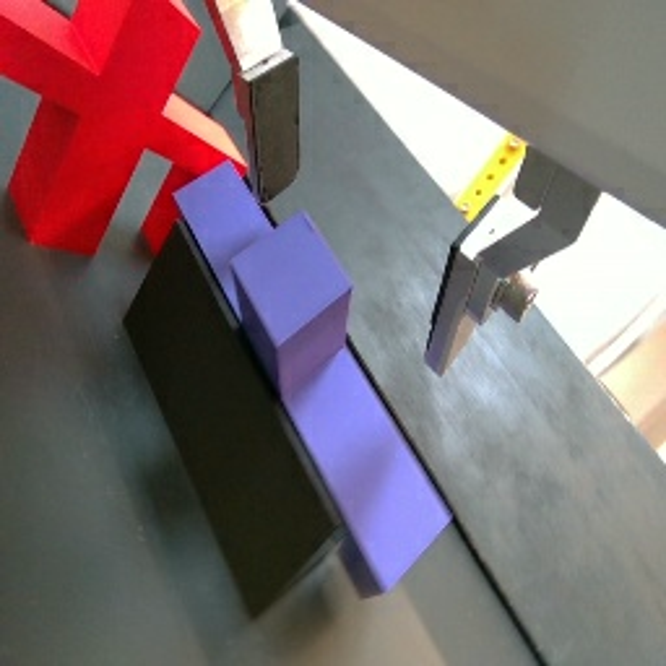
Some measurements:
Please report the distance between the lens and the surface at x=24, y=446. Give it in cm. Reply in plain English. The distance between the lens and the surface at x=24, y=446 is 13.0 cm.
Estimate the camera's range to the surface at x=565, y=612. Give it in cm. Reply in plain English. The surface at x=565, y=612 appears at a camera distance of 31.9 cm.
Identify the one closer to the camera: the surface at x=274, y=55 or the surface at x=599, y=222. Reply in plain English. From the camera's viewpoint, the closer of the surface at x=274, y=55 and the surface at x=599, y=222 is the surface at x=274, y=55.
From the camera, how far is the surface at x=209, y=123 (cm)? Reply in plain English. The distance from the camera to the surface at x=209, y=123 is 23.3 cm.
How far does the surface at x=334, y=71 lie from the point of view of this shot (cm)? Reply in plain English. The depth of the surface at x=334, y=71 is 54.2 cm.
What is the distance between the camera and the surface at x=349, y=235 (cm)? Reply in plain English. The surface at x=349, y=235 lies at roughly 44.3 cm from the camera.
